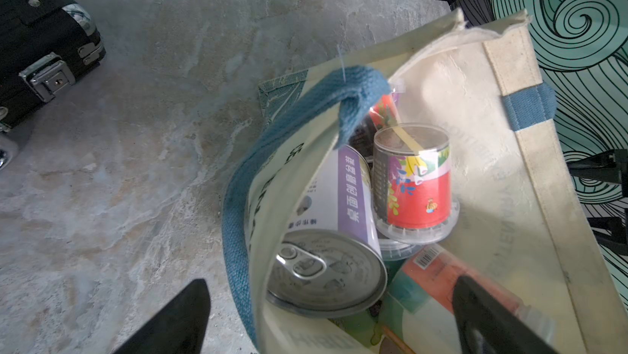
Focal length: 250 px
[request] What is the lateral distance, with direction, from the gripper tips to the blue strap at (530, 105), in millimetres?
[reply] 212 millimetres right
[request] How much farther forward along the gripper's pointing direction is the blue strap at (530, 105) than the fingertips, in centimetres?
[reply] 19.3 centimetres
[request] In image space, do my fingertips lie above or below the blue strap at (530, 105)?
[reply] below
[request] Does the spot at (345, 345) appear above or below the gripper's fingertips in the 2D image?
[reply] below
